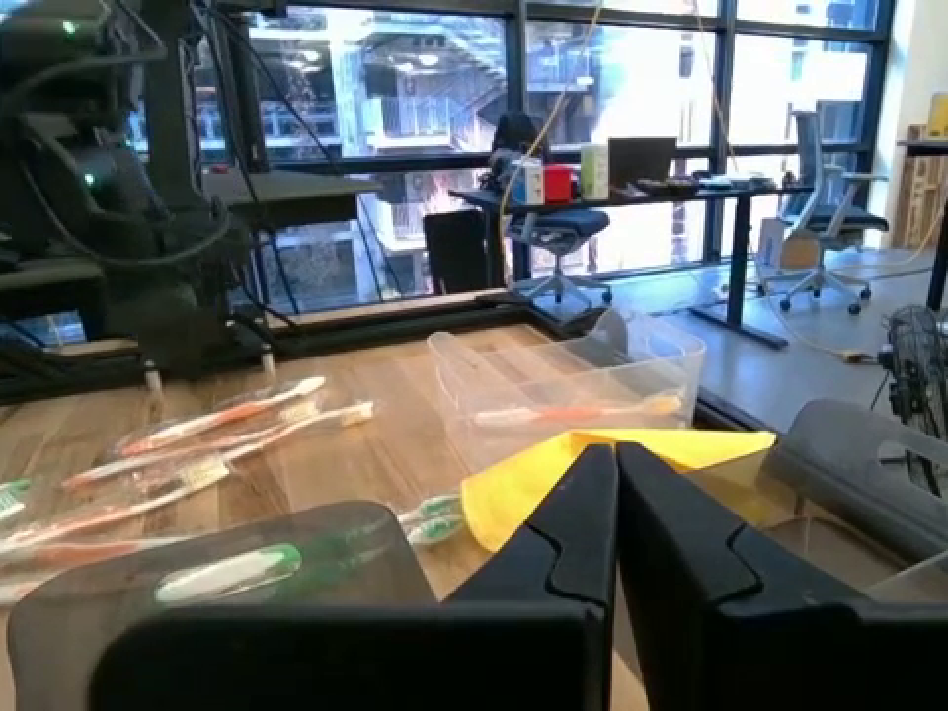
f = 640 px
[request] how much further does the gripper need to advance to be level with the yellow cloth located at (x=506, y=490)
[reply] 238 mm.
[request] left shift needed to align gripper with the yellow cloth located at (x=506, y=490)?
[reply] yes
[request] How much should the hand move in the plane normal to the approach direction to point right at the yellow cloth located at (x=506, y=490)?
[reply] Left by 44 mm and down by 156 mm.
